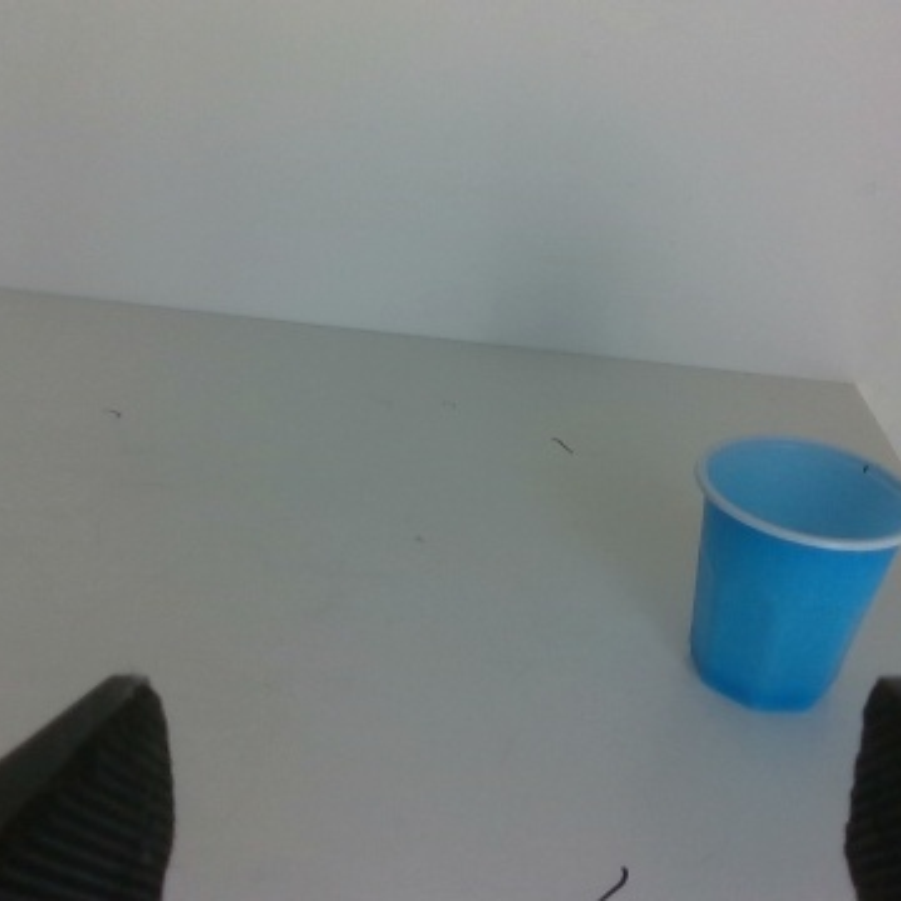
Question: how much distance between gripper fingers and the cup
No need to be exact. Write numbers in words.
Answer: ten inches

